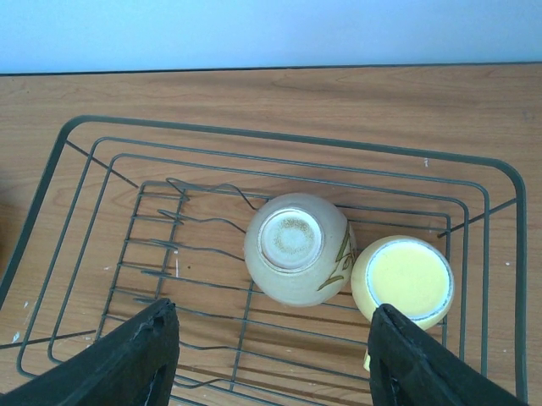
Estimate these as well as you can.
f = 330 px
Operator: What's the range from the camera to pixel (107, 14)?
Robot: ~396 mm
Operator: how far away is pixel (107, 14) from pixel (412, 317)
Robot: ~456 mm
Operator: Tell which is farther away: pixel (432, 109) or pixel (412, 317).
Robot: pixel (432, 109)
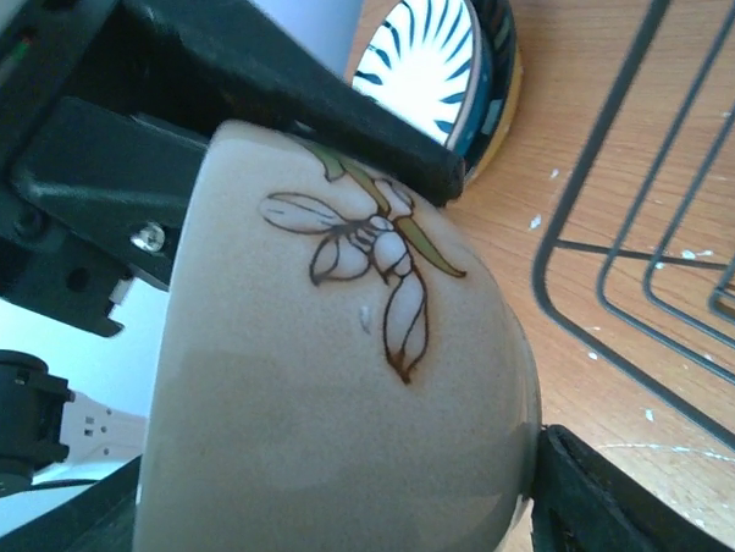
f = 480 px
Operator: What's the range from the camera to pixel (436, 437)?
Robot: ~62 mm
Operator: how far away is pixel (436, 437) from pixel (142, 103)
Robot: ~99 mm
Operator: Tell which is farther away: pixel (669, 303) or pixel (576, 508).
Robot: pixel (669, 303)
